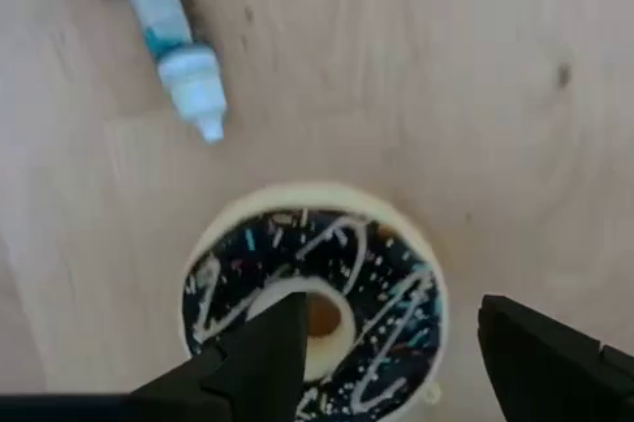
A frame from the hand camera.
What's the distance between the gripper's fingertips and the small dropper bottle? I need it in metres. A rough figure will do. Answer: The straight-line distance between the gripper tips and the small dropper bottle is 0.10 metres.
